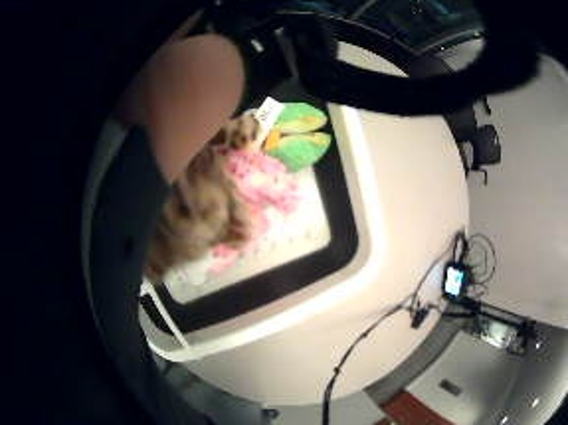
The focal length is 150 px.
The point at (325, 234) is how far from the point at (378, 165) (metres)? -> 0.18 metres
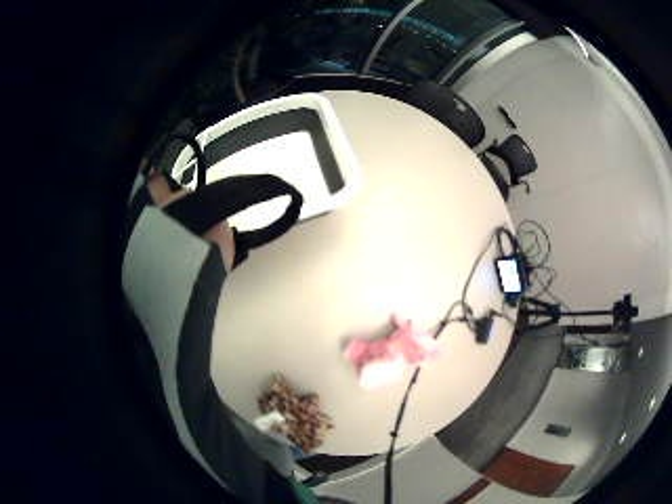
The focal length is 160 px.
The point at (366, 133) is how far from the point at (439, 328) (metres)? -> 0.53 metres
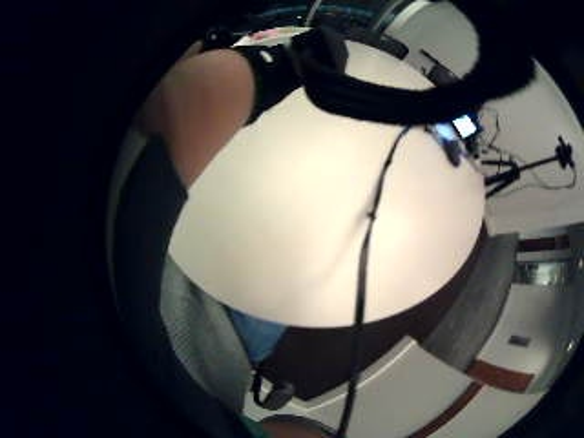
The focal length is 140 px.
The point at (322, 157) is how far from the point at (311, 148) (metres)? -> 0.02 metres
